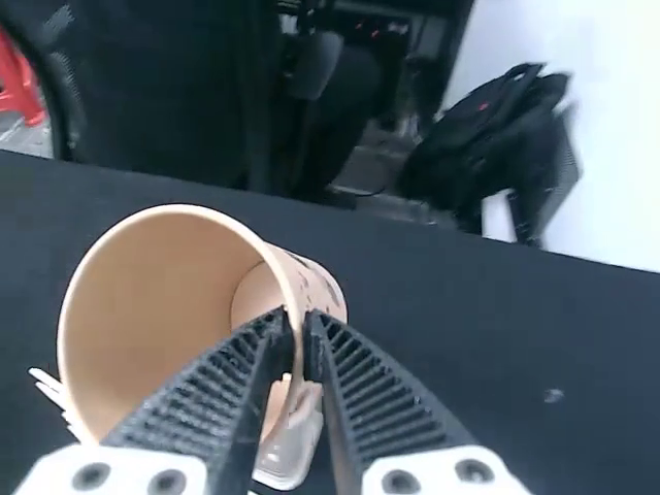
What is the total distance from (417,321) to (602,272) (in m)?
0.22

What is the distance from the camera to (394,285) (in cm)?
49.5

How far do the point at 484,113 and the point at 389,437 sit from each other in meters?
1.29

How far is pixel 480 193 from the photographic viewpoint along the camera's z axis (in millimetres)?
1375

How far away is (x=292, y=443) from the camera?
1.185 ft

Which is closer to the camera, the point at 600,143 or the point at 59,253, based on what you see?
the point at 59,253

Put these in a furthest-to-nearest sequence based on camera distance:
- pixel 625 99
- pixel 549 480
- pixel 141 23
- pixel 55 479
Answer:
pixel 625 99
pixel 141 23
pixel 549 480
pixel 55 479

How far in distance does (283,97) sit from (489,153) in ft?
2.05

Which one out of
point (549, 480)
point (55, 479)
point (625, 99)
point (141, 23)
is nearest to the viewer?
point (55, 479)

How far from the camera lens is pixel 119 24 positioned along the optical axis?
0.66m

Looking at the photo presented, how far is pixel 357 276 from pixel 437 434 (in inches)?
16.24

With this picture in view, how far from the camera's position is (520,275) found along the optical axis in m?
0.51

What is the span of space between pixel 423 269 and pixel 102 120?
0.64 m

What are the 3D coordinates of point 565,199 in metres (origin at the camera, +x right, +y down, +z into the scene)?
(0.572, -0.123, 1.189)

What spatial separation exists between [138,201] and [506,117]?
38.74 inches

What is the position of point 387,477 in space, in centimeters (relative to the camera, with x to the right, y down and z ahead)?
(0.7, 3.7, 7.5)

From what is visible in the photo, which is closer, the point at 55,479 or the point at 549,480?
the point at 55,479

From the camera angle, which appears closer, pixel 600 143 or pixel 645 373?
pixel 645 373

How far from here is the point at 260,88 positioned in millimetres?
731

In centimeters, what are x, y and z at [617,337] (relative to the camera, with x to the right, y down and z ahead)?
(27.7, 9.0, 46.8)

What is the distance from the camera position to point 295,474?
1.194 feet

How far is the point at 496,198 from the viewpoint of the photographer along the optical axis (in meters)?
1.34

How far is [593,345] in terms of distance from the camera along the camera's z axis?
46.1cm
